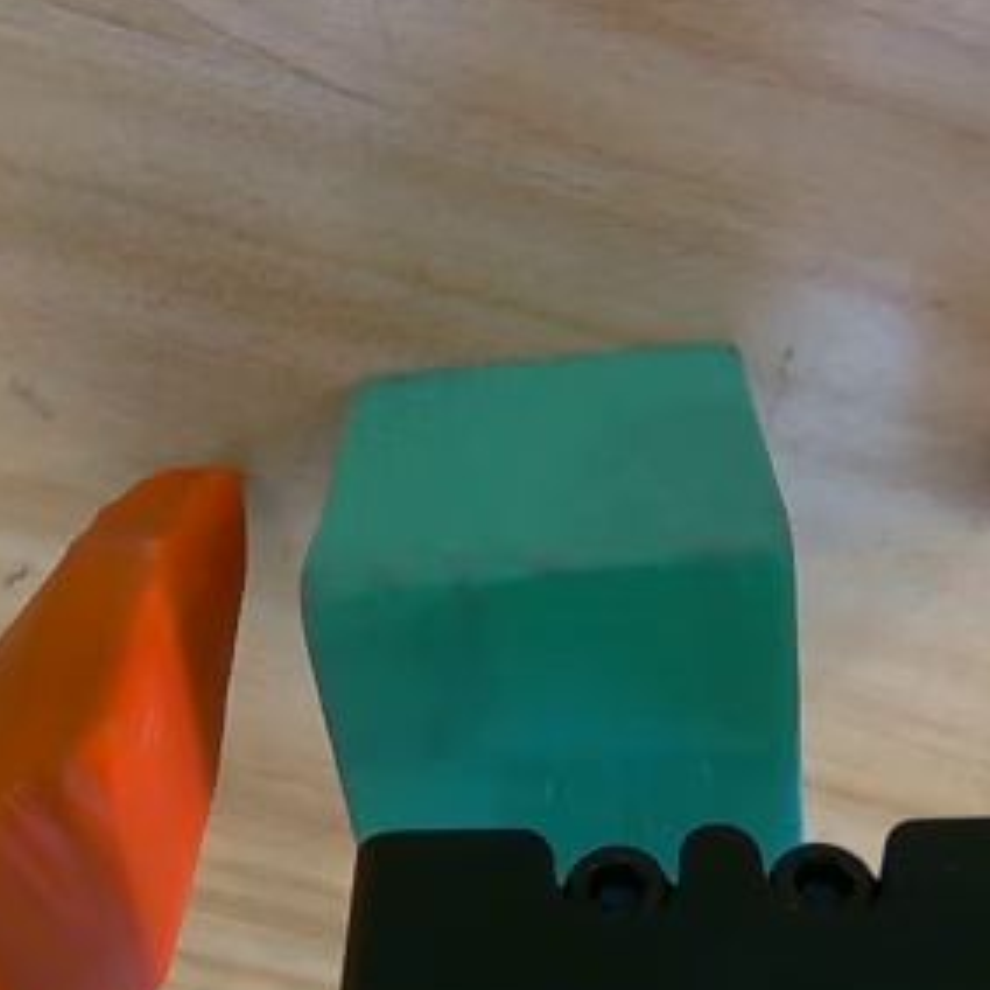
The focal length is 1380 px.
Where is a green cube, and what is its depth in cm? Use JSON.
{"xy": [547, 599], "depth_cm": 11.0}
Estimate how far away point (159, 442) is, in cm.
15.2
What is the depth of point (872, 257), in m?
0.142
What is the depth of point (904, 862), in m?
0.079
